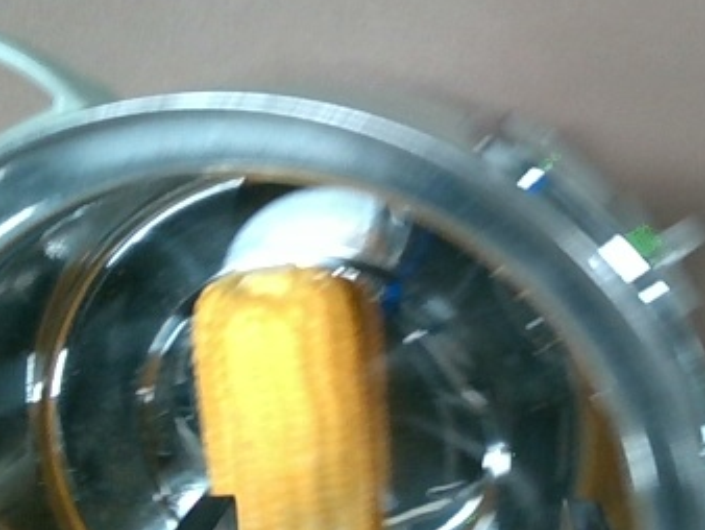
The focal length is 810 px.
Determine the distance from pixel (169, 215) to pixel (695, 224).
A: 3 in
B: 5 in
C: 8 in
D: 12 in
C
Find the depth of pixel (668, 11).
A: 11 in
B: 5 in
A
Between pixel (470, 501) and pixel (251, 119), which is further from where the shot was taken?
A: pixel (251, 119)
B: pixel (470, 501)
B
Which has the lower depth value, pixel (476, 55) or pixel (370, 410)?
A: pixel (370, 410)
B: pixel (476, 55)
A
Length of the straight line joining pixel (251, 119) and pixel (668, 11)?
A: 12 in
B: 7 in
B
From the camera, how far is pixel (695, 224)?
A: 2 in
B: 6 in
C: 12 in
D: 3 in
C
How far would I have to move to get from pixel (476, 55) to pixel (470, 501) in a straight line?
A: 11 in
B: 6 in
B
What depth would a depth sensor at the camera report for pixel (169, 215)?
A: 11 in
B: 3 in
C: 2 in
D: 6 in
A
